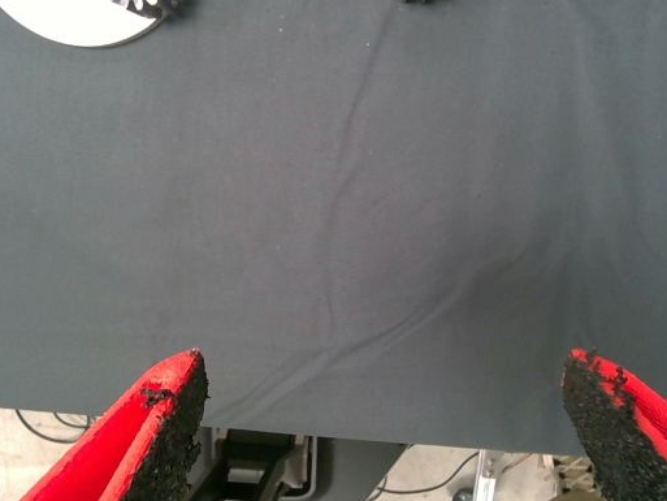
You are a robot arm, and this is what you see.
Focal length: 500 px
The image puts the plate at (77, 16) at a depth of 28.3 cm.
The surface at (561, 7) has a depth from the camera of 27.0 cm.
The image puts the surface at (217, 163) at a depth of 30.2 cm.
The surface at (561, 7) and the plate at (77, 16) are 27.5 cm apart.
